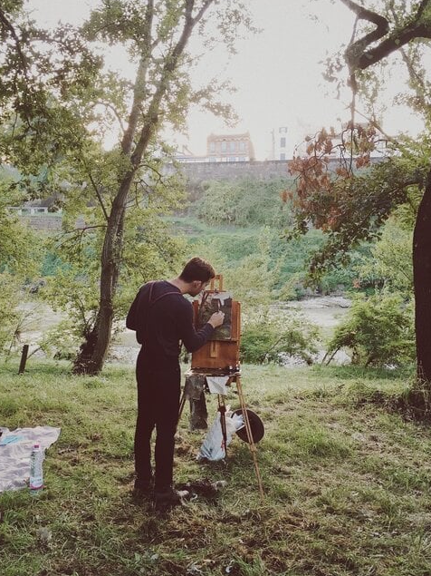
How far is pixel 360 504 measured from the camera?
3.52 meters

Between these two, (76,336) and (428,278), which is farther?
(76,336)

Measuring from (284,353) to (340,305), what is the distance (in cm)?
1113

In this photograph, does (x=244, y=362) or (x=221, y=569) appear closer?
(x=221, y=569)

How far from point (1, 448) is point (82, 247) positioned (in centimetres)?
693

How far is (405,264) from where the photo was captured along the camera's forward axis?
1201 cm

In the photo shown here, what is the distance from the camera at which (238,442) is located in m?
4.64

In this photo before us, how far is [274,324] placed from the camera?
45.6 feet

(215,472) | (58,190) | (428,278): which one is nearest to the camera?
(215,472)

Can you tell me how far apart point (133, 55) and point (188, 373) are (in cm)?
615

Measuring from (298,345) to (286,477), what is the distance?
9701 mm

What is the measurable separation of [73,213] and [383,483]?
8.87 meters

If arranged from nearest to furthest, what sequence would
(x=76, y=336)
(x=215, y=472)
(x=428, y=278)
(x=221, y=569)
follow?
(x=221, y=569) < (x=215, y=472) < (x=428, y=278) < (x=76, y=336)

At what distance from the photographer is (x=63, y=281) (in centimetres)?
1155

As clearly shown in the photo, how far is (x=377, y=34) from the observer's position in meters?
5.89

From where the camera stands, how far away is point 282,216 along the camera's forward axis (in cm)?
3325

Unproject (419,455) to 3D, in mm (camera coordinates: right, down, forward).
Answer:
(2088, 1711, 4443)

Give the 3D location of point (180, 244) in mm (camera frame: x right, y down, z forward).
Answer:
(-843, -1052, 10140)

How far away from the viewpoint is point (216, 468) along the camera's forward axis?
4.07 meters

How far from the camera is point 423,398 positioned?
5.62 metres

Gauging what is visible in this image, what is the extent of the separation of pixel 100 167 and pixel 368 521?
25.9 ft

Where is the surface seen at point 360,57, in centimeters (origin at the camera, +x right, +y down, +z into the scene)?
(207, -329, 597)

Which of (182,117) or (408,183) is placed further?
(182,117)
